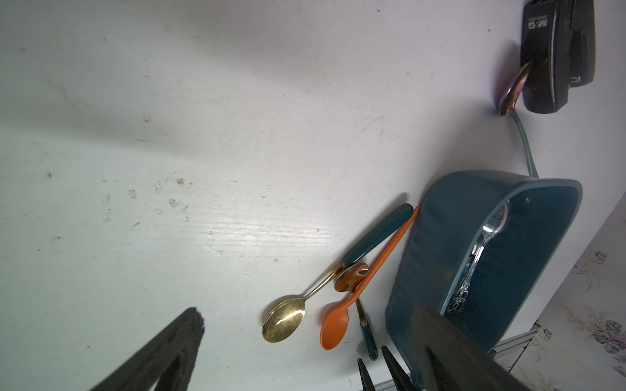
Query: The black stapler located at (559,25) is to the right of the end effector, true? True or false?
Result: true
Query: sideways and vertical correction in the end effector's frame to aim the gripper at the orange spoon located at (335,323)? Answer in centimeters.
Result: The sideways and vertical offset from the gripper's axis to the orange spoon located at (335,323) is 2.9 centimeters to the right and 15.0 centimeters down.
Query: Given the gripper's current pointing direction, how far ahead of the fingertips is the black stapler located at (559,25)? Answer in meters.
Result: The black stapler located at (559,25) is 0.152 meters ahead.
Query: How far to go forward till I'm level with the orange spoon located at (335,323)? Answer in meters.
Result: About 0.098 meters.
